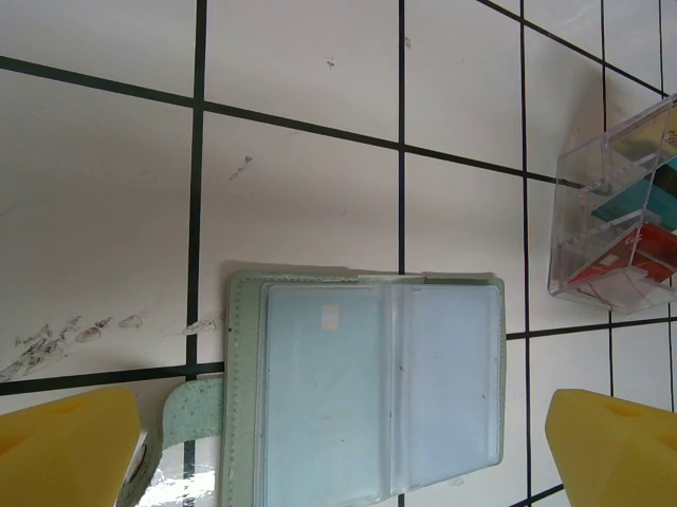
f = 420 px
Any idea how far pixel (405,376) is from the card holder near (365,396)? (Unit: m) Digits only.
0.024
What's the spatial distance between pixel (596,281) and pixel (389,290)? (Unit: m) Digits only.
0.145
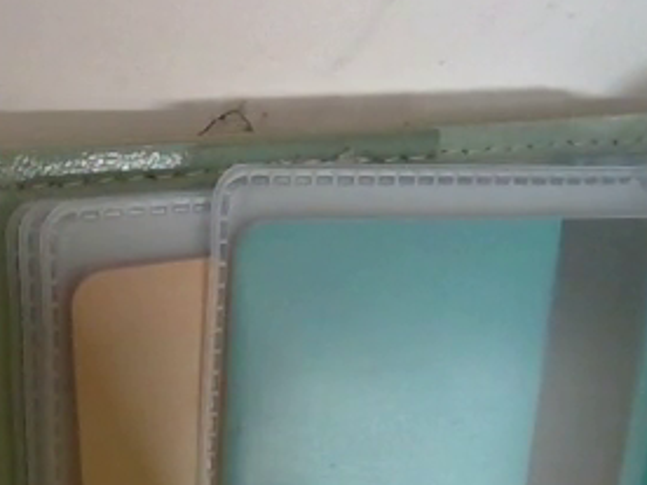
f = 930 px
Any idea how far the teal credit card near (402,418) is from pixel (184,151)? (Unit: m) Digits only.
0.034
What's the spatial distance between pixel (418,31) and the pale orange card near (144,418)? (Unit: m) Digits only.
0.048
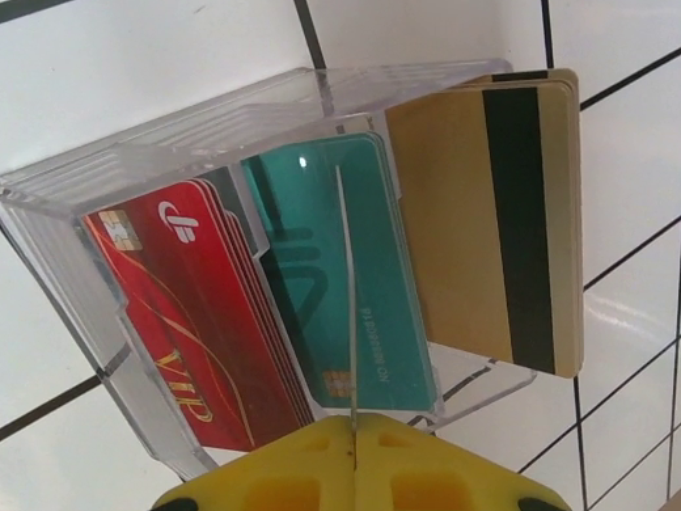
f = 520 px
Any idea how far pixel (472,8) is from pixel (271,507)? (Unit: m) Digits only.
0.175
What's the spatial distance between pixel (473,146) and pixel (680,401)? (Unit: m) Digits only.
0.377
